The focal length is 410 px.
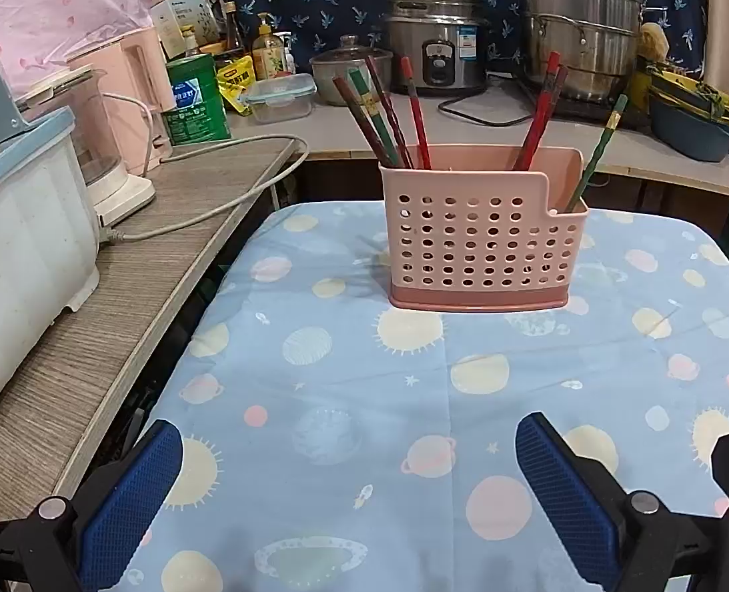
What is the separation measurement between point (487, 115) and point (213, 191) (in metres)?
0.561

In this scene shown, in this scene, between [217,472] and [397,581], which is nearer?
[397,581]

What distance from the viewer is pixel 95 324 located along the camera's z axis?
1.089 ft

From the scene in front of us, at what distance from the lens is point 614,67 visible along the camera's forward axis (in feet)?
2.092

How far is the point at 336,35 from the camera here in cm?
105.6

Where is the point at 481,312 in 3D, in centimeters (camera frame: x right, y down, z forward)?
(11.5, 1.6, 39.4)

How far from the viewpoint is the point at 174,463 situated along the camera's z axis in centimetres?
9.9

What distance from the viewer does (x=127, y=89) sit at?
1.686 ft

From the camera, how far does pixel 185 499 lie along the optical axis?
10.54 inches

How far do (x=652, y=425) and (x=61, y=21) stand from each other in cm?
101.5

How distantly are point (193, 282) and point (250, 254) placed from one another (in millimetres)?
122

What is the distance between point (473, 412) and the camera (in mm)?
311

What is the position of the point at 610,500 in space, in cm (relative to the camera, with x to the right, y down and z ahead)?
(5.3, 4.3, 6.8)

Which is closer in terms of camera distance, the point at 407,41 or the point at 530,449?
the point at 530,449

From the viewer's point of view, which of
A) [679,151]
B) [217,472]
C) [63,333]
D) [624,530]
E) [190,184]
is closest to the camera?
[624,530]

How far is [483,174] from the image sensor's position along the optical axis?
30.3cm

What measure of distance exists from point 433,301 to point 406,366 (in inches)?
3.17

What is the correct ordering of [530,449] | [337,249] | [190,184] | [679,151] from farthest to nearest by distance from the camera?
[679,151], [190,184], [337,249], [530,449]

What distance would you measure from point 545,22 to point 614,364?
0.702m

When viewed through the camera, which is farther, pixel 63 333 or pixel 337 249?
pixel 337 249

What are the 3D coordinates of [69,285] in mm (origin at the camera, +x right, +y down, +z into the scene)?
(-283, -11, 320)

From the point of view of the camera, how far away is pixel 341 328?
0.395 meters
